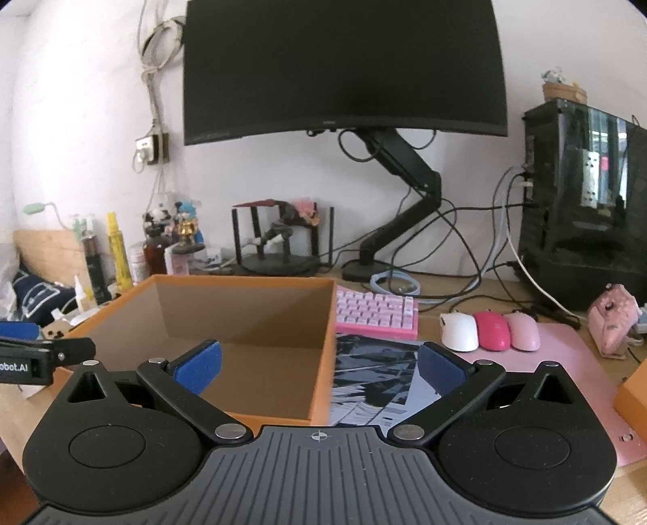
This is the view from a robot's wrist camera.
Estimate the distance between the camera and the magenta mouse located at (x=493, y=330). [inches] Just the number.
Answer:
16.3
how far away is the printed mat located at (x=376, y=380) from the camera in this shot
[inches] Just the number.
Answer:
14.7
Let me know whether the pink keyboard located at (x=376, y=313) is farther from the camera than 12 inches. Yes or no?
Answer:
Yes.
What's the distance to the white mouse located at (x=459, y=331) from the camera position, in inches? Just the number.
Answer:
16.8
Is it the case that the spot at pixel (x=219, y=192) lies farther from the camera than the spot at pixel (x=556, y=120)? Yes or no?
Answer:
Yes.
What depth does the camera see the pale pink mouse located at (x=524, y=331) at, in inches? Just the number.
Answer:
15.8
